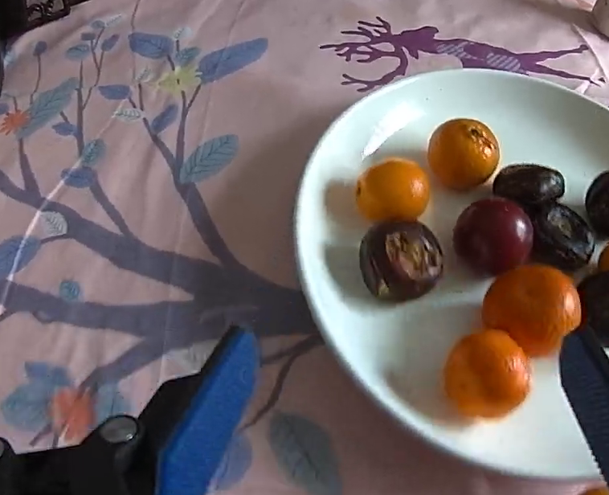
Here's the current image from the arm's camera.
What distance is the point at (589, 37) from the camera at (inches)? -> I'd say 15.3 inches.
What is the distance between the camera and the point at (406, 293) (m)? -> Depth: 0.224 metres.
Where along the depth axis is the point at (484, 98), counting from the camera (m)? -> I'd estimate 0.294 metres.
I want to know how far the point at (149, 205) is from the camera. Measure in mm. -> Depth: 277 millimetres.
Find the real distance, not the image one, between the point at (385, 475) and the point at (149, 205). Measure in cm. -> Best guess: 18.9 centimetres.
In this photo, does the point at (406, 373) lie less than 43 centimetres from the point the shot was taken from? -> yes
